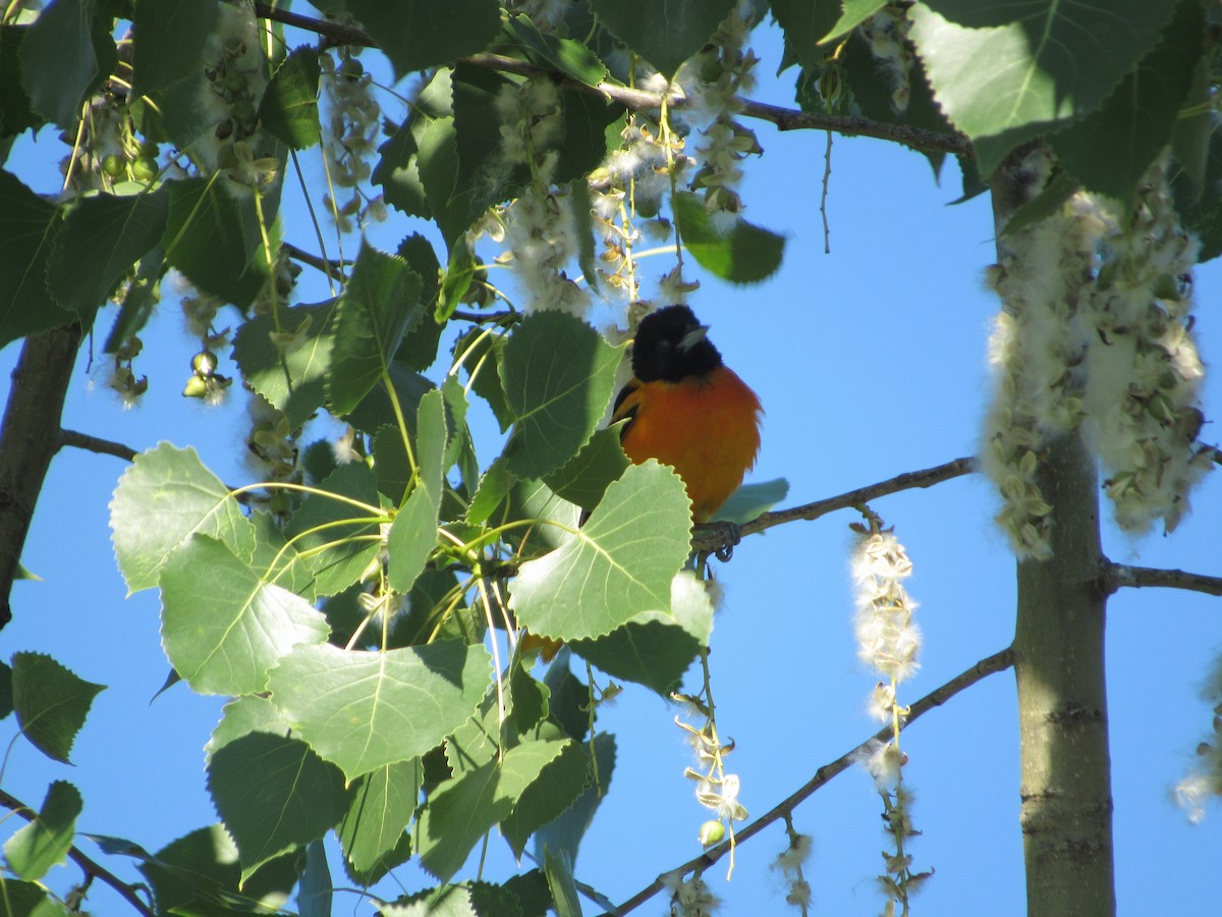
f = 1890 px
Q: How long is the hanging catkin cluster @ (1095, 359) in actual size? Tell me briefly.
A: Around 12.6 centimetres long.
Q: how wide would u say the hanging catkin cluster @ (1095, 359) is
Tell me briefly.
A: The hanging catkin cluster @ (1095, 359): about 7.3 centimetres.
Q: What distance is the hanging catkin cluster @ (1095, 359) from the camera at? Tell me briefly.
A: About 65.8 centimetres from the camera.
